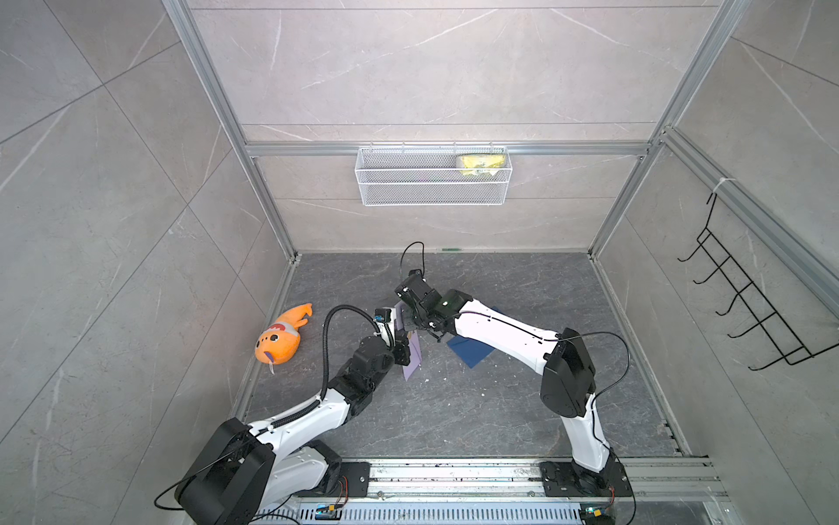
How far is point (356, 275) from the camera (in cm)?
116.5
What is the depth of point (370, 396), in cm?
65.4
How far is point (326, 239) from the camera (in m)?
1.230
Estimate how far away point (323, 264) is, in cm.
120.4
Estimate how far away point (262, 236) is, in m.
1.057
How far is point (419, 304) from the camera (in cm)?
65.8
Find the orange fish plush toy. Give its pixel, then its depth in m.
(277, 344), 0.883 m
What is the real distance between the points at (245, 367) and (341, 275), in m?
0.418
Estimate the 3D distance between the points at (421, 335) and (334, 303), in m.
0.327
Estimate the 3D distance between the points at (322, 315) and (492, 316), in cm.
66.7
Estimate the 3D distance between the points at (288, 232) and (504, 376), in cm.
92.3
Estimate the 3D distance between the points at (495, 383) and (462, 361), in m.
0.114
